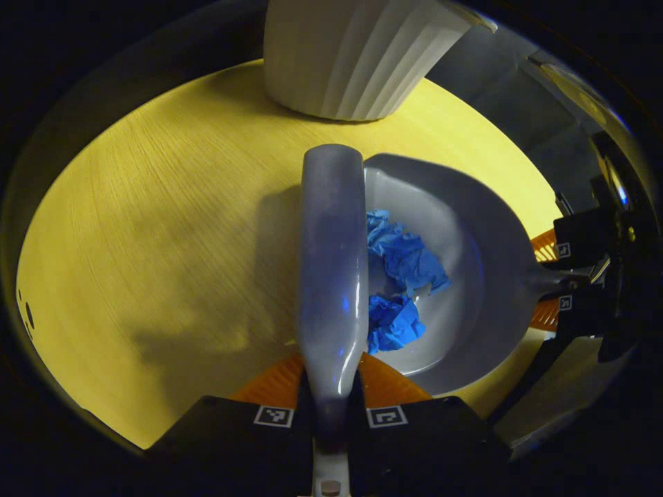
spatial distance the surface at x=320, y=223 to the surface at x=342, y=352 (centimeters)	7
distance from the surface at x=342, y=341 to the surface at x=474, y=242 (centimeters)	17
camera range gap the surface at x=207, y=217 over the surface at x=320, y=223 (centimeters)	4
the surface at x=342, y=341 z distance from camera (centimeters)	10
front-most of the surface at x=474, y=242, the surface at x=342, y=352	surface at x=342, y=352
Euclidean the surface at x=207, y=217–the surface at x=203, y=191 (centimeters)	3
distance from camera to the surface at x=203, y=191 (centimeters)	15
